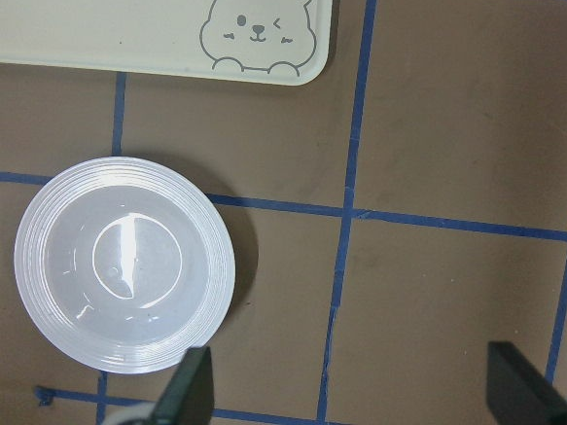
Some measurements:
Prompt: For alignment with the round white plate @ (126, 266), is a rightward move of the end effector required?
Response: no

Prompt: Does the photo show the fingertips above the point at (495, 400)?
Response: yes

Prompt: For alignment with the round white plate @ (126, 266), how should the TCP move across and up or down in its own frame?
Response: 0.211 m left; 0.057 m down

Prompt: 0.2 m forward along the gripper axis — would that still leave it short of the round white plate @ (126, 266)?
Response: yes

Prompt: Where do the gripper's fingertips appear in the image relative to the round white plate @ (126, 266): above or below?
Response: below

